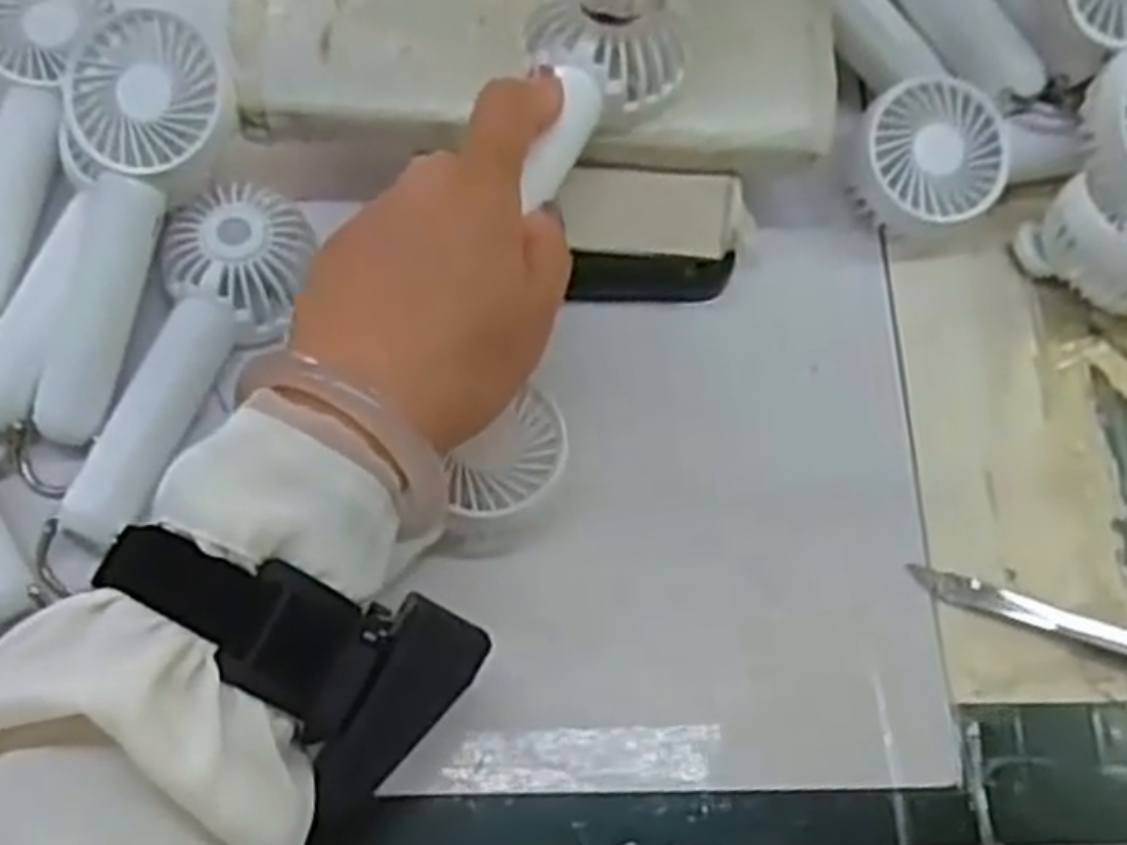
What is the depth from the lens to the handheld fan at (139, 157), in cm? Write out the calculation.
Edge pixels: (131, 8), (88, 443)
True size across the view ~ 15.7 cm
Size in the image = sqrt((131 - 88)**2 + (443 - 8)**2) = 437 px
Focal length ~ 1190 px
Depth = focal length * true size / size in the image = 1190 * 15.7 / 437 = 42.8 cm
